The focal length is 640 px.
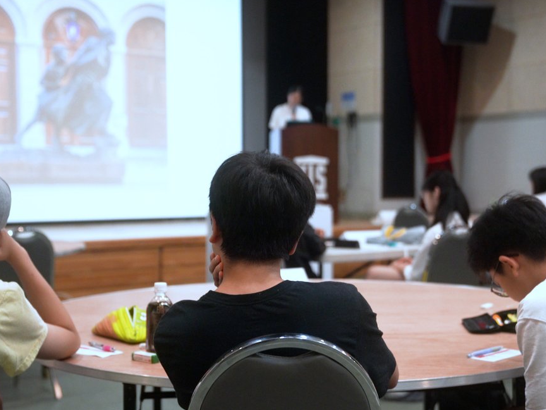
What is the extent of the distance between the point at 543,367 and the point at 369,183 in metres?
6.81

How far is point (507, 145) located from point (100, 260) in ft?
16.8

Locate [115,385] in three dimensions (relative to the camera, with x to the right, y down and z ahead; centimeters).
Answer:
(-84, 96, 343)

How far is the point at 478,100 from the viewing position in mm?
8179

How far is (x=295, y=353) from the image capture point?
106cm

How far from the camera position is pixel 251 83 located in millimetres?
7366

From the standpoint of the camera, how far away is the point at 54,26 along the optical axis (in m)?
5.44

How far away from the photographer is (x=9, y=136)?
17.5ft

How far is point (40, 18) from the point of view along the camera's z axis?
5377 millimetres

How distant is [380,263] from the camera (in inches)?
253

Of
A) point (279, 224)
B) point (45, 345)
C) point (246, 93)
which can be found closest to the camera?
point (279, 224)

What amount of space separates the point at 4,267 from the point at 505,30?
22.2ft

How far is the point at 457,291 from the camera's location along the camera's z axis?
2352 mm

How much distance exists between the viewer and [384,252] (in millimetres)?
3883

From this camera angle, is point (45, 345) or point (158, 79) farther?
point (158, 79)

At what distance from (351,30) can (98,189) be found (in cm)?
408

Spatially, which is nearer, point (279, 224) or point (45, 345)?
point (279, 224)

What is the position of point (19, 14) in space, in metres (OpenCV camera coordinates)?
(-2.06, -1.55, 5.31)

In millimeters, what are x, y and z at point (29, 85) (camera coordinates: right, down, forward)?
(-2005, -987, 5369)

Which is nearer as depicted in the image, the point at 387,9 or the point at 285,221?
the point at 285,221

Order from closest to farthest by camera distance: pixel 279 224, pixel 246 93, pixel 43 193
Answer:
pixel 279 224
pixel 43 193
pixel 246 93

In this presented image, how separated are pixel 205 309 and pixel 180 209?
16.4ft

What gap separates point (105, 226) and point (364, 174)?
3.55m
